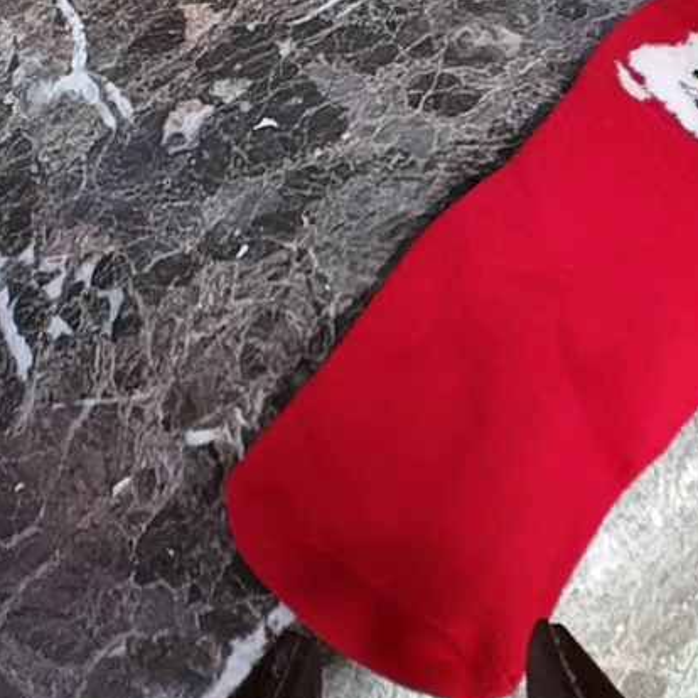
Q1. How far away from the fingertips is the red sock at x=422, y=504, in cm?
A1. 3.8 centimeters

